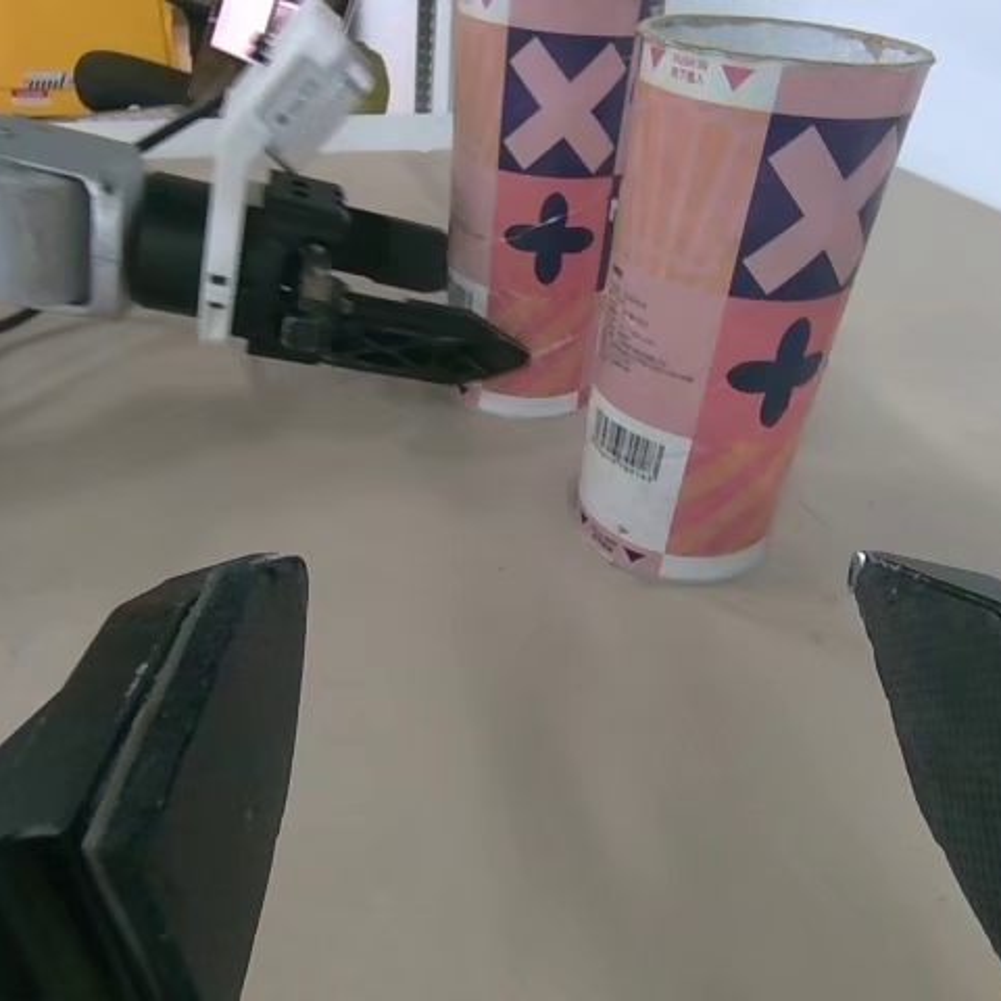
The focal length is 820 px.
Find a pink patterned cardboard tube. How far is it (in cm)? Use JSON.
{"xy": [770, 124], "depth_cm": 17.5}
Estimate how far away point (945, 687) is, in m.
0.082
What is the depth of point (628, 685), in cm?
21.5
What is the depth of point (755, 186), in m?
0.182
